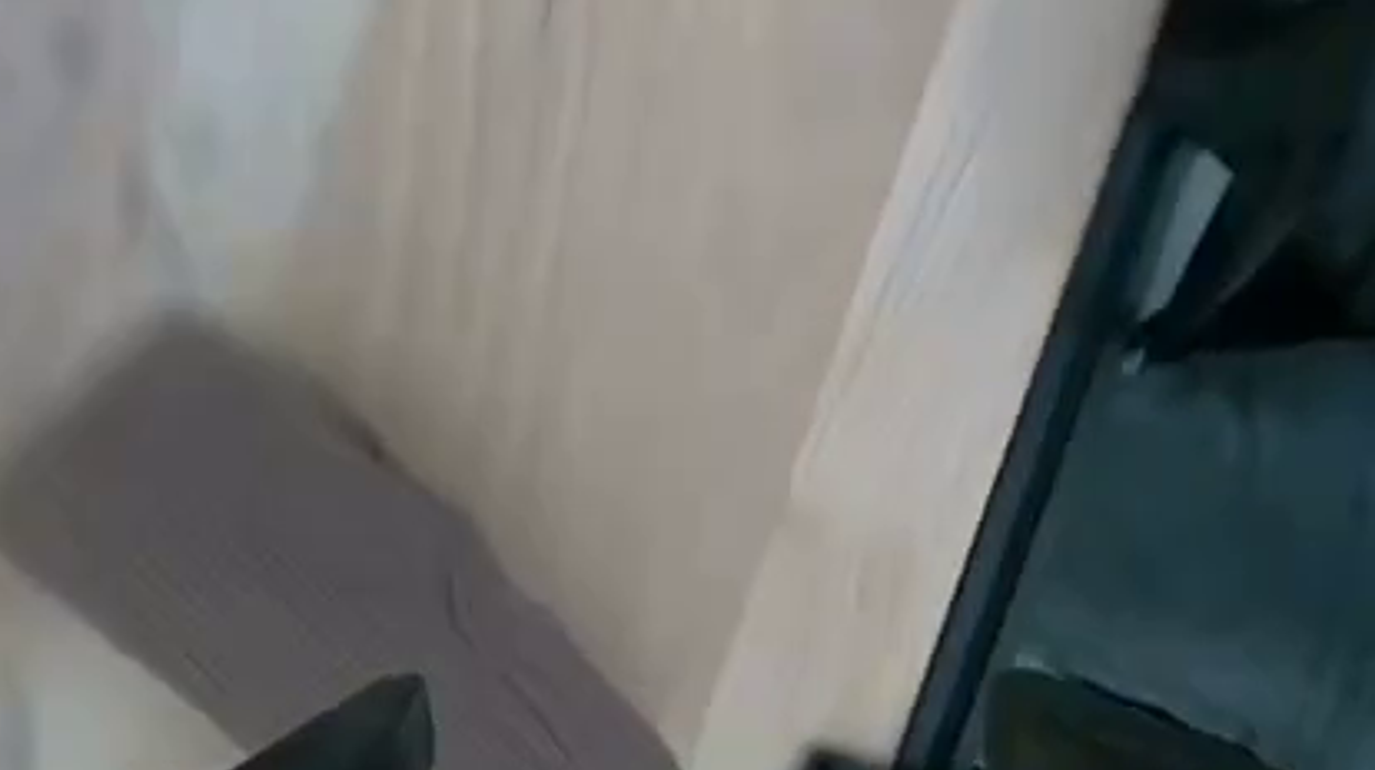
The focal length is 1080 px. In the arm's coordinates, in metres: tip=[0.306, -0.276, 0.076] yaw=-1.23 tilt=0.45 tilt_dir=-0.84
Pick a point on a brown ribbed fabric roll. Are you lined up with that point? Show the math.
Brown ribbed fabric roll: at (210, 512)
Where the gripper would land: (472, 548)
Offset right in the picture ≈ -0.043 m
Offset up in the picture ≈ 0.011 m
Picture right, in the arm's axes = (cos(yaw), sin(yaw)) = (cos(-1.23), sin(-1.23)) = (0.334, -0.942)
Picture up, in the arm's axes = (-sin(yaw), cos(yaw)) = (0.942, 0.334)
Move = offset right × picture right + offset up × picture up = -0.043 × (0.334, -0.942) + 0.011 × (0.942, 0.334) = (-0.004, 0.044) m
Goal = tip + move = (0.306, -0.276) + (-0.004, 0.044) = (0.302, -0.232) m
Distance to move = √((-0.004)² + 0.044²) = 0.044 m
Lined up (within 0.02 m)? 0.044 ≥ 0.02, so no
